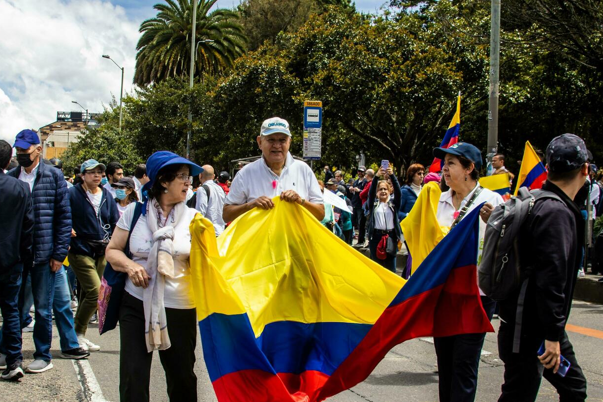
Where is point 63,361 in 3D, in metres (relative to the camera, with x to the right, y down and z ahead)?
(-2.32, 1.57, 6.57)

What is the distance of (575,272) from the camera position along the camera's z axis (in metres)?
3.46

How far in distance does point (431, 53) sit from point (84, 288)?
680 inches

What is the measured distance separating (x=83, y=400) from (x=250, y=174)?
2.24 metres

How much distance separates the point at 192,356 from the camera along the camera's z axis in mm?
4175

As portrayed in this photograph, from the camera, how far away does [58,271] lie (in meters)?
6.58

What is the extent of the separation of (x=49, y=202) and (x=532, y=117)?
2271 centimetres

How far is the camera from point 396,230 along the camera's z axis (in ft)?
28.5

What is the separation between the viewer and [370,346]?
447cm

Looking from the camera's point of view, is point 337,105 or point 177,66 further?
point 177,66

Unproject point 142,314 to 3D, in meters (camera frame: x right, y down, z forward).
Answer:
(-0.93, 0.67, 3.98)

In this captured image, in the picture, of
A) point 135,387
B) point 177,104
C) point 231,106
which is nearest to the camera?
point 135,387

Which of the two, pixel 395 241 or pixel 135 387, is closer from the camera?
pixel 135 387

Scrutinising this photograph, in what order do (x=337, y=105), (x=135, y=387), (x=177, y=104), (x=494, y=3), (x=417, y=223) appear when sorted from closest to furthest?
(x=135, y=387) → (x=417, y=223) → (x=494, y=3) → (x=337, y=105) → (x=177, y=104)

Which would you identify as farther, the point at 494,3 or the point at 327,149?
the point at 327,149

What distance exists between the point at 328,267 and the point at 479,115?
73.4 feet

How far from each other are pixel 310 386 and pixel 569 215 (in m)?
2.24

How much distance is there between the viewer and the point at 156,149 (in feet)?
132

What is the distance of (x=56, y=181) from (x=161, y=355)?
2.70 meters

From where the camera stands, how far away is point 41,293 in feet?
20.1

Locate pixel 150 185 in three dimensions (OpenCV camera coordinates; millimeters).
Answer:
(-919, -93, 4126)

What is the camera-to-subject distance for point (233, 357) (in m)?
4.12

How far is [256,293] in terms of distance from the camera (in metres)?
4.63
